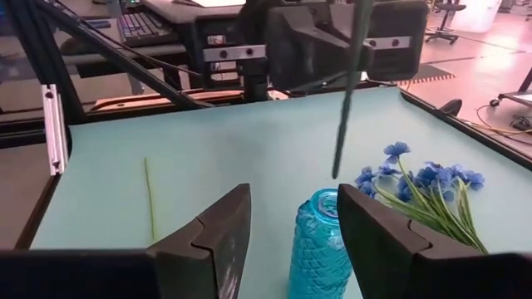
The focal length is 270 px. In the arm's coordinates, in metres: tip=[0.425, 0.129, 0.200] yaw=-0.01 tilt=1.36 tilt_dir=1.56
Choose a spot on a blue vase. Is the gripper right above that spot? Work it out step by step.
Blue vase: pixel (319, 241)
Where the gripper would land: below the image
Offset right in the image ≈ 0.022 m
Offset up in the image ≈ 0.042 m
Image right, in the arm's axes = (cos(yaw), sin(yaw)) = (cos(-0.01), sin(-0.01)) = (1.000, -0.010)
Image up, in the arm's axes = (-sin(yaw), cos(yaw)) = (0.010, 1.000)
Move = offset right × image right + offset up × image up = 0.022 × (1.000, -0.010) + 0.042 × (0.010, 1.000) = (0.022, 0.042) m
New position = tip + move = (0.425, 0.129) + (0.022, 0.042) = (0.447, 0.171) m
Length of the move = √(0.022² + 0.042²) = 0.047 m
Lined up (within 0.02 m)? 0.047 ≥ 0.02, so no
